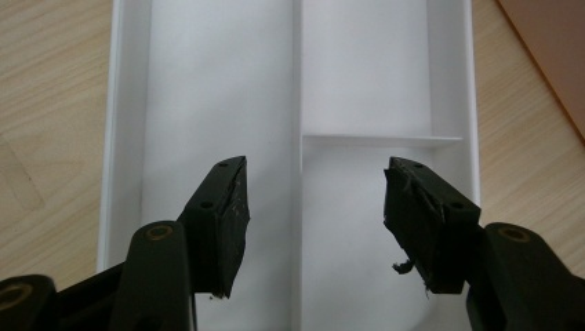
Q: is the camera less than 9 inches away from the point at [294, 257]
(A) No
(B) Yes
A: B
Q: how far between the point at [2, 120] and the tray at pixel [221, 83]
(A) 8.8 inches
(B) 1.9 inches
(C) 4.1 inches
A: C
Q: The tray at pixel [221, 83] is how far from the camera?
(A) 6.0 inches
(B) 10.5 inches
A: A
